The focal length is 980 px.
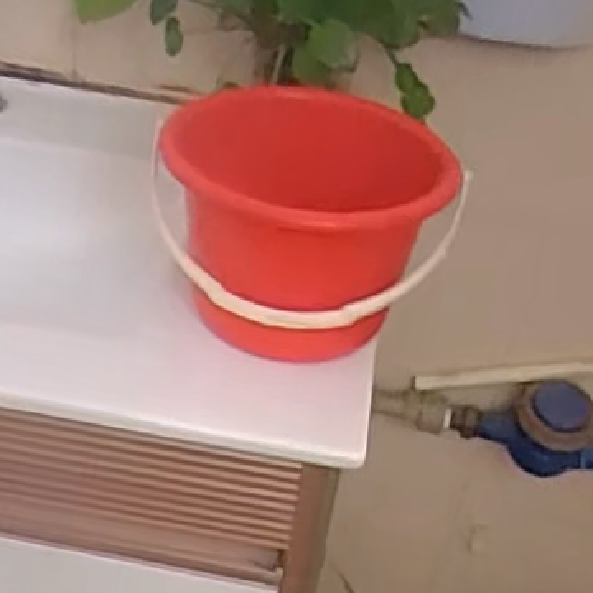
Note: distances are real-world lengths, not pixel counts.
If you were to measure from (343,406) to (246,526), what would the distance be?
109 mm

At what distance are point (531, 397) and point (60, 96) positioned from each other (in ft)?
1.977

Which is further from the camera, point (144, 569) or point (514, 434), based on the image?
point (514, 434)

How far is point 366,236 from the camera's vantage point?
58.7 centimetres

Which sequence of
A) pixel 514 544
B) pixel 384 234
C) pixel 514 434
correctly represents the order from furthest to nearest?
pixel 514 544 → pixel 514 434 → pixel 384 234

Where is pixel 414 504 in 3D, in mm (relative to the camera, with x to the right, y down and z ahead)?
(146, 259, 1208)

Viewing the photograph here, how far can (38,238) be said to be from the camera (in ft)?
3.153

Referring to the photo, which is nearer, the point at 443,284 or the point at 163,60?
the point at 163,60

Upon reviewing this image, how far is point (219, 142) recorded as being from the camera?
696 millimetres

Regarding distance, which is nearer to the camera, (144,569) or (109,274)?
(144,569)

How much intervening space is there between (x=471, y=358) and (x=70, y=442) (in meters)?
0.589

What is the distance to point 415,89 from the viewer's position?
823 millimetres

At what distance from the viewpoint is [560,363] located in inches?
43.28

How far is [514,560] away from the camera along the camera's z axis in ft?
4.124

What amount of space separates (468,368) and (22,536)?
582mm

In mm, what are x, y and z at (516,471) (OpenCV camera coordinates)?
(256, 205, 1142)

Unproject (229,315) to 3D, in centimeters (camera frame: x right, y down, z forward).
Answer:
(-4.4, 1.3, 63.9)

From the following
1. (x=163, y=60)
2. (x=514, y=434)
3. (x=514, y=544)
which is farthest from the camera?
(x=514, y=544)

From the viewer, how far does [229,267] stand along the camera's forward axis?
61.8 cm

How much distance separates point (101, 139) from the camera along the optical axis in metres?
0.928

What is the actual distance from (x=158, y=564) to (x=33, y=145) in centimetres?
43.7

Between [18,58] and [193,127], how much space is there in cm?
37.2

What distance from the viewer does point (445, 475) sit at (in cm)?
116.3
